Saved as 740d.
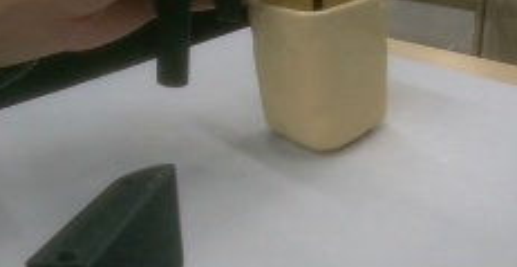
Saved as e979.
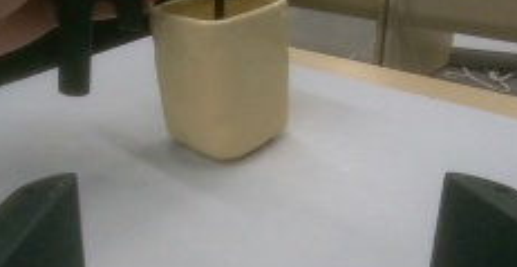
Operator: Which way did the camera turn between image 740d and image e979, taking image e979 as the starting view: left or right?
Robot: Left
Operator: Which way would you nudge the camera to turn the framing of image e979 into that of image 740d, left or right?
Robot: Left
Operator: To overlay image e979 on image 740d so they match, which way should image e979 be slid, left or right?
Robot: Right
